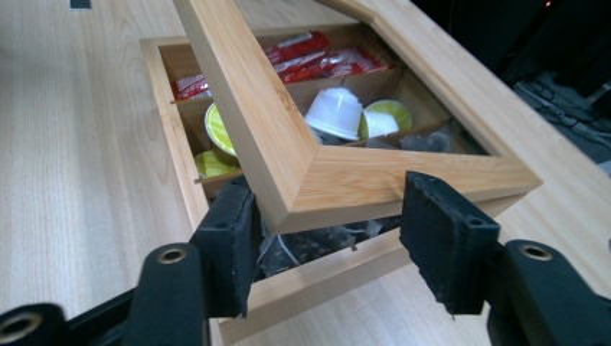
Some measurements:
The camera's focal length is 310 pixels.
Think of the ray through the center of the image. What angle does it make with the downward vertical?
37 deg
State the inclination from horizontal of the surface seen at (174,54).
86 deg
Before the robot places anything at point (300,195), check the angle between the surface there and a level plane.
17 deg
